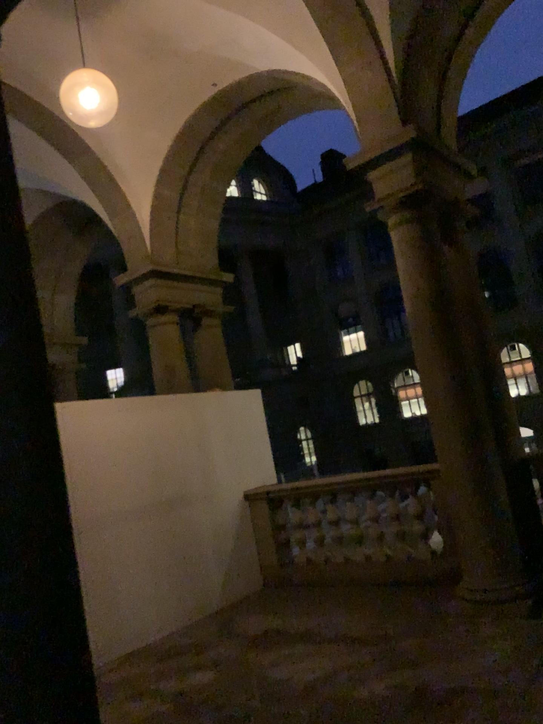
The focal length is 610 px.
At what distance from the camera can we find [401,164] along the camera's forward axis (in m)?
4.62

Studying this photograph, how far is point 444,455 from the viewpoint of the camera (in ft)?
14.5

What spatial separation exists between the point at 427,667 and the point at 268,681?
0.96 meters

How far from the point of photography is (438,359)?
176 inches

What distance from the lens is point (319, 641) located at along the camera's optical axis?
4.20 m

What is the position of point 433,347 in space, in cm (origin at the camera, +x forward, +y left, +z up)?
(449, -121, 5)

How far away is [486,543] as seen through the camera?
4262 millimetres

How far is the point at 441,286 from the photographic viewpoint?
181 inches

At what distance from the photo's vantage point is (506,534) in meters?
4.23

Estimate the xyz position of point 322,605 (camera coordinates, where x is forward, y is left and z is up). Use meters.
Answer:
(4.99, -0.43, -2.07)

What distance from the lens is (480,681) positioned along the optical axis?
319cm

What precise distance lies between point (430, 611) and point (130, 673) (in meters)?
2.17

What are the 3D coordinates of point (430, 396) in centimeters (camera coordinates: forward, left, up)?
(450, -119, -31)

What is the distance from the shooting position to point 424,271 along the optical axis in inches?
181
